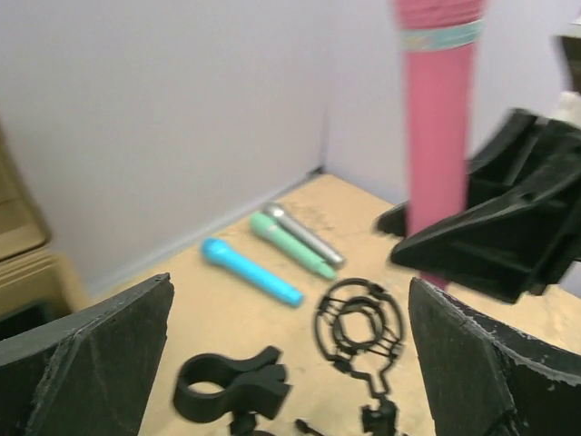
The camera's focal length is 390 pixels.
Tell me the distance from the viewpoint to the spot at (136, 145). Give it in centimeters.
67.2 cm
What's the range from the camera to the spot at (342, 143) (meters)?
1.018 m
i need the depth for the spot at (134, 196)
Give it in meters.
0.714 m
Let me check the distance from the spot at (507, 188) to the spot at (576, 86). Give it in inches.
2.7 in
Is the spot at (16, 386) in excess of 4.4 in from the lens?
no
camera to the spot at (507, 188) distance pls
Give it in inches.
9.2 in
